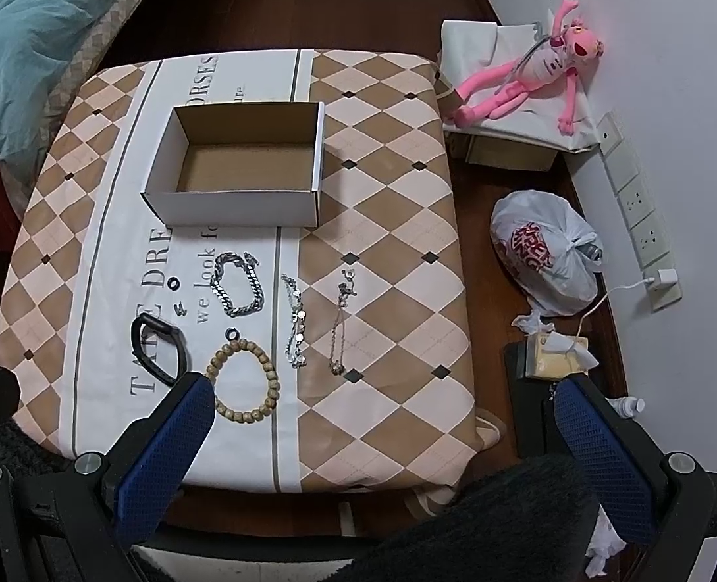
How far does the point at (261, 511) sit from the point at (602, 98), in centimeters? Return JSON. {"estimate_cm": 113.9}
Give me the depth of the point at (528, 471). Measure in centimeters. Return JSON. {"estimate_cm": 38.7}
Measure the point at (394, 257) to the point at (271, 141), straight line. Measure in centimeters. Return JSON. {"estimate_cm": 20.8}
